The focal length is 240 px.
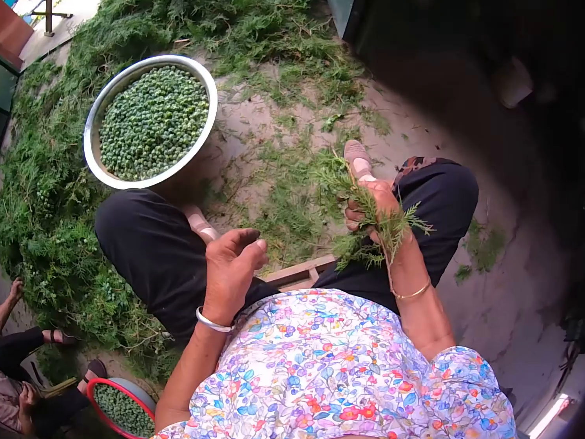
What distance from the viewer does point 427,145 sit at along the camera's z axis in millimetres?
818

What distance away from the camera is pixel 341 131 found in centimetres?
78.2

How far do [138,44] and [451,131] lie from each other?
1.469 meters

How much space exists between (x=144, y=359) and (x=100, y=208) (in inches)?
25.85

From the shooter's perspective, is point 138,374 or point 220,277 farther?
point 138,374

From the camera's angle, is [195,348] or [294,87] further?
[294,87]

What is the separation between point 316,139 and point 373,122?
0.780 ft

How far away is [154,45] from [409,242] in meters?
1.089

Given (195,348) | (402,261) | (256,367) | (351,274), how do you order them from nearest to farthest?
(256,367), (195,348), (402,261), (351,274)

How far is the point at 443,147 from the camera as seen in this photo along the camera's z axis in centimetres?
82.8

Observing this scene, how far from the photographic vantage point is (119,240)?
268mm

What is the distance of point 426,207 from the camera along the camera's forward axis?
362 mm

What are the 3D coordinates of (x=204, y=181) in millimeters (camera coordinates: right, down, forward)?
(-281, -122, 733)

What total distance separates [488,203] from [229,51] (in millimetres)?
1239

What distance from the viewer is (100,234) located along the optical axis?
0.269 m

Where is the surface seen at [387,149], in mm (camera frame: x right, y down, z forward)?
(351, -248, 807)

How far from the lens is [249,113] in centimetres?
74.4

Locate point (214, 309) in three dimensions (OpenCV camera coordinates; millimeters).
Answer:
(-93, 112, 271)

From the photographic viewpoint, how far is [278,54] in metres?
0.742

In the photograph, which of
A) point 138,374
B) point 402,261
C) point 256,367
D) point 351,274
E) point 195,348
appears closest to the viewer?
point 256,367

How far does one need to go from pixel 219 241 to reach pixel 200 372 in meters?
0.182

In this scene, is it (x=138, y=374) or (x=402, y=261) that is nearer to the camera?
(x=402, y=261)

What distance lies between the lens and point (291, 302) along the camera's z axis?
33.8 cm
